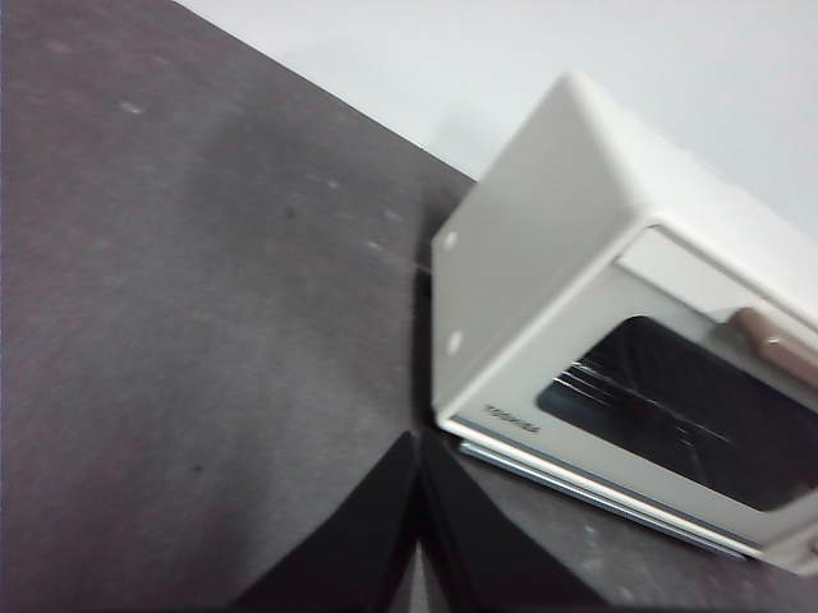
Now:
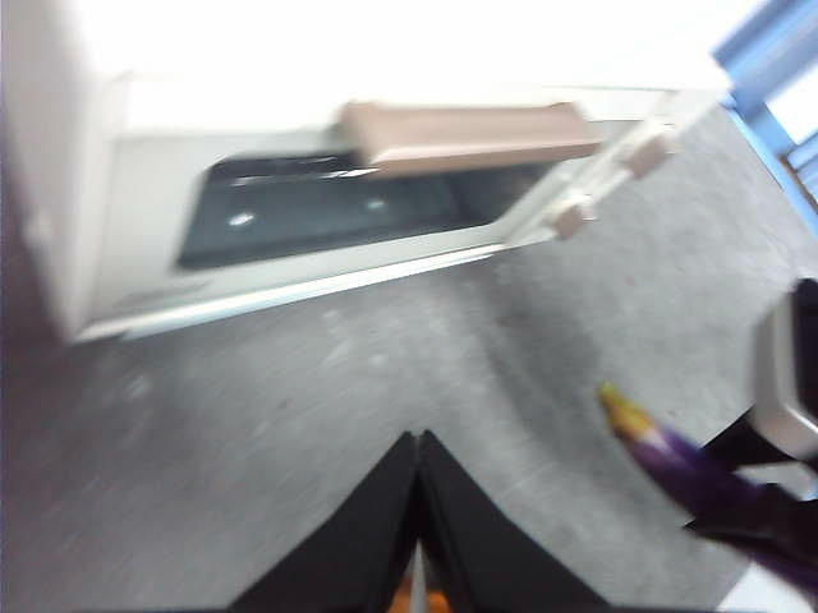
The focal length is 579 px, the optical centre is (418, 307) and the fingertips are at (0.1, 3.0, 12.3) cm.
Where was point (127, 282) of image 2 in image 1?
[502, 394]
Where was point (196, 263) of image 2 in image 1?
[546, 405]
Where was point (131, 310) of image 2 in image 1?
[478, 424]
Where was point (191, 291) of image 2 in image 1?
[524, 430]
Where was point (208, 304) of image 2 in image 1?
[522, 454]
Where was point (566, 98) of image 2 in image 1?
out of view
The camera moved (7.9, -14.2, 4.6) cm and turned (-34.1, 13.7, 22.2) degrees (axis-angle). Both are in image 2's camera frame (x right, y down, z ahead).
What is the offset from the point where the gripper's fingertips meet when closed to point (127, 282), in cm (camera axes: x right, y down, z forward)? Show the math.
Match in image 1: (502, 394)
Lens distortion: small
Without the rotation = (502, 394) rotated by (34.1, -13.7, -22.2) degrees = (320, 24)
Disparity in y = 24 − 282 = -258 px
Pixels from centre = 24 − 307 = -283 px
Depth = (focal length × move down − pixels from centre × move ahead) / disparity = (579 × (-14.2) − (-283) × 4.6) / (-258) = (-8221.8 − (-1301.8)) / (-258) = -6920 / (-258) = 26.8 cm
Right of the camera = (x − centre x) × depth / focal length = (127 − 418) × 26.8 / 579 = -13.5 cm
Down from the camera = (y − centre y) × depth / focal length = (282 − 307) × 26.8 / 579 = -1.2 cm
Offset = (right, down, depth) − fingertips = (-13.5, -1.2, 26.8) − (0.1, 3.0, 12.3) = (-13.6, -4.2, 14.5) cm
If I closed now, would that point be between the fingertips? no
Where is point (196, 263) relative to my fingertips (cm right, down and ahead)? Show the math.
Match in image 1: (546, 405)
Lens distortion: small
Without the rotation = (546, 405) rotated by (34.1, -13.7, -22.2) degrees = (368, 19)
Disparity in y = 19 − 263 = -244 px
Pixels from centre = 19 − 307 = -288 px
Depth = (focal length × move down − pixels from centre × move ahead) / disparity = (579 × (-14.2) − (-288) × 4.6) / (-244) = (-8221.8 − (-1324.8)) / (-244) = -6897 / (-244) = 28.3 cm
Right of the camera = (x − centre x) × depth / focal length = (196 − 418) × 28.3 / 579 = -10.9 cm
Down from the camera = (y − centre y) × depth / focal length = (263 − 307) × 28.3 / 579 = -2.2 cm
Offset = (right, down, depth) − fingertips = (-10.9, -2.2, 28.3) − (0.1, 3.0, 12.3) = (-11.0, -5.2, 16.0) cm
If I closed now, would that point be between the fingertips? no
